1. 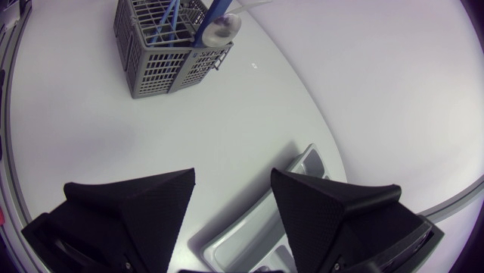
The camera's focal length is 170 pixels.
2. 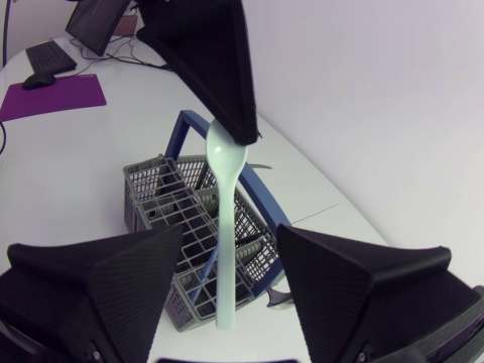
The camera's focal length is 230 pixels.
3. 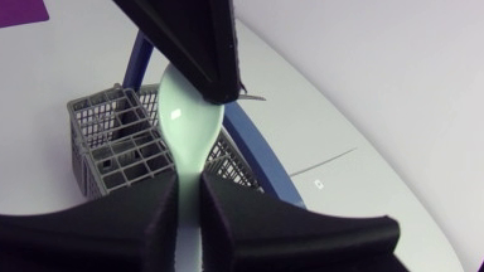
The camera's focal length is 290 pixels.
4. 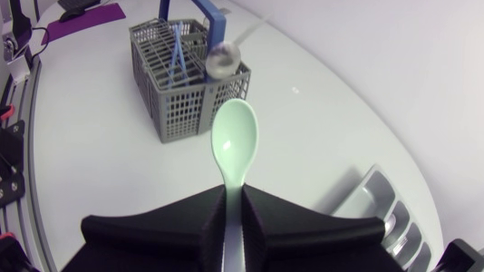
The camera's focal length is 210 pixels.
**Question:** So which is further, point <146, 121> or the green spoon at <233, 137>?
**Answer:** point <146, 121>

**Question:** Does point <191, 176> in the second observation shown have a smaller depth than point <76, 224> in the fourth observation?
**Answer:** no

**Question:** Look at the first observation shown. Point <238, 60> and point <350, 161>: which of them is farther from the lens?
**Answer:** point <350, 161>

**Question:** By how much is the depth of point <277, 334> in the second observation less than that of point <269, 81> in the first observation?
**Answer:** 19.5 cm

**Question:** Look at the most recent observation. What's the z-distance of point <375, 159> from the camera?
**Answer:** ~45.0 cm

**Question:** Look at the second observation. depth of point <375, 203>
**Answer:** ~64.0 cm

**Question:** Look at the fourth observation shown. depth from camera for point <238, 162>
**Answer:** ~10.5 cm

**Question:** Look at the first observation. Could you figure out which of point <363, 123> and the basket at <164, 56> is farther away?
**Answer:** point <363, 123>

